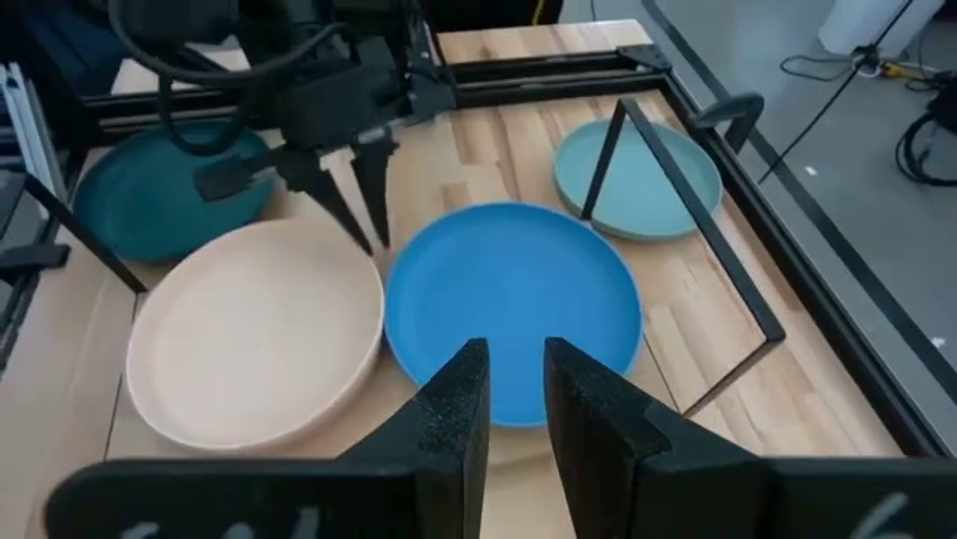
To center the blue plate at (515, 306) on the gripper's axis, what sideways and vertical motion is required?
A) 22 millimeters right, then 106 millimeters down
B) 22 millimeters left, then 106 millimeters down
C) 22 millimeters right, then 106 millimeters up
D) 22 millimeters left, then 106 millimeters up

A

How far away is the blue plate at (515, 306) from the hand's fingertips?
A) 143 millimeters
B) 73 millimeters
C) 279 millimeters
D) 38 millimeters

C

